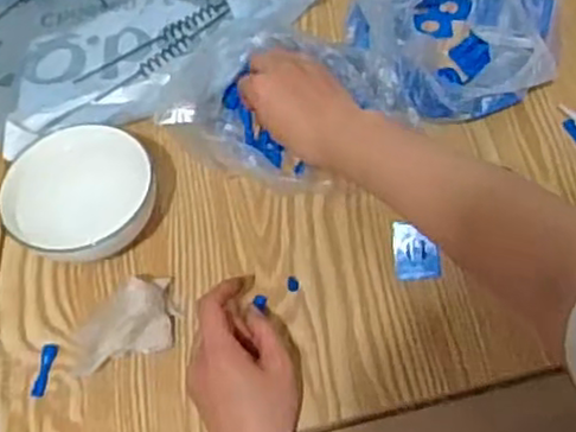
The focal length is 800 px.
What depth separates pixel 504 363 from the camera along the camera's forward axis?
0.570 m

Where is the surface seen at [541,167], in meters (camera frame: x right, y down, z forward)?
(0.217, -0.041, 0.662)

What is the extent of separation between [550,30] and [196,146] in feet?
1.123

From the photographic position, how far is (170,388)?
2.025 feet

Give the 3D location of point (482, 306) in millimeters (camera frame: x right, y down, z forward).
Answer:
(148, 69, 597)

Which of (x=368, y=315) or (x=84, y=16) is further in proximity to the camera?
(x=84, y=16)

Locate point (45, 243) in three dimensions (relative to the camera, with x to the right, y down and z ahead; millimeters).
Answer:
(-180, 20, 646)

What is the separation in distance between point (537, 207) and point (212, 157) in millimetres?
319

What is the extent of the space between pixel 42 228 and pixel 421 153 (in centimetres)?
30.6

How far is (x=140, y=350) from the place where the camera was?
2.040ft

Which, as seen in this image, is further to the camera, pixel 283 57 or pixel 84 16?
pixel 84 16

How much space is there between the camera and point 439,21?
75.2 cm

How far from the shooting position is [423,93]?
0.665m

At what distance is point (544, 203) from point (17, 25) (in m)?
0.566

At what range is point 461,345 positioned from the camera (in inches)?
23.24

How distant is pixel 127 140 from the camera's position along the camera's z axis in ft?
2.113

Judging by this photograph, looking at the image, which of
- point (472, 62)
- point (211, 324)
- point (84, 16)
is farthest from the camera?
point (84, 16)

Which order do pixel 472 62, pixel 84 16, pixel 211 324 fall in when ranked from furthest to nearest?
pixel 84 16 > pixel 472 62 > pixel 211 324

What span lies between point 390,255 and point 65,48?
38.7cm

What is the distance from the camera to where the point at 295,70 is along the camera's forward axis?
0.611 metres

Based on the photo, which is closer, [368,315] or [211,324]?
[211,324]

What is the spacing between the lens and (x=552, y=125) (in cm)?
67.7

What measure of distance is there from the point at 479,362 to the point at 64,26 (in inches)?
20.24
